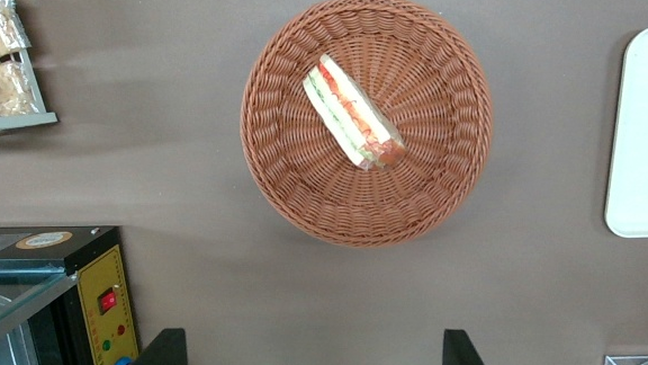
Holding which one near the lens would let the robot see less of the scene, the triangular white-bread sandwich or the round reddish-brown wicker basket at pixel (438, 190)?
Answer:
The round reddish-brown wicker basket.
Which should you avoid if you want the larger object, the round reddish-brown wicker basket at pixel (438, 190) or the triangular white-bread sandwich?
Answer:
The triangular white-bread sandwich.
